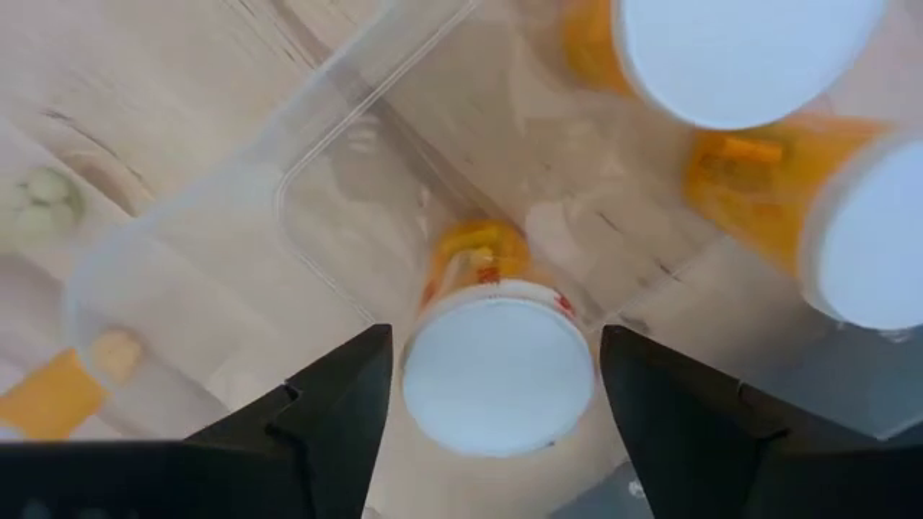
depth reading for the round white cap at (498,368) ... 10cm
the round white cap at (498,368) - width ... 4cm
